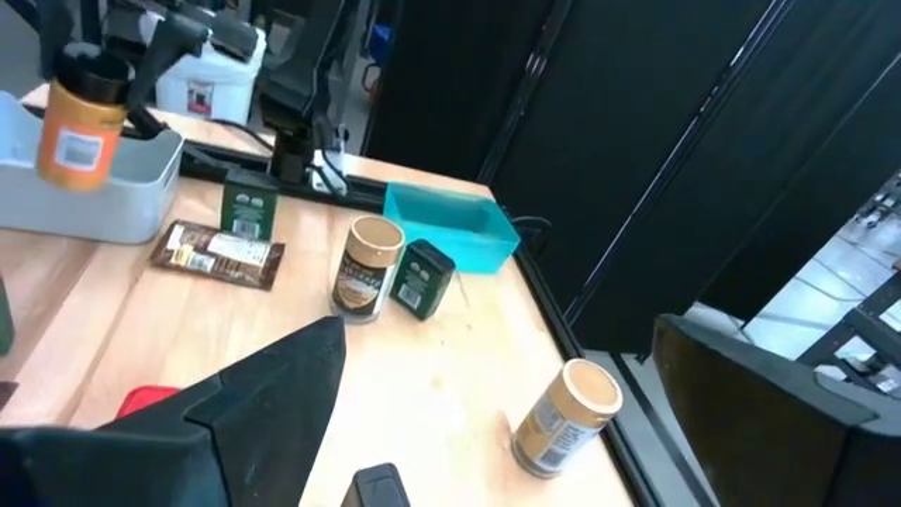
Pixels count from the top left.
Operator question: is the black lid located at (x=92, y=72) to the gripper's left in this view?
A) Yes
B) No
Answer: A) Yes
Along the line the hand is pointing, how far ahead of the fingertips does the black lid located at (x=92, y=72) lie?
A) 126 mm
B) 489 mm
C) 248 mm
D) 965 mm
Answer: C) 248 mm
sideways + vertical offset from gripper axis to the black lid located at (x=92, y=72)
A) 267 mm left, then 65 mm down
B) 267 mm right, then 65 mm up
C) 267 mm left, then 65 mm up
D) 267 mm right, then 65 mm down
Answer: C) 267 mm left, then 65 mm up
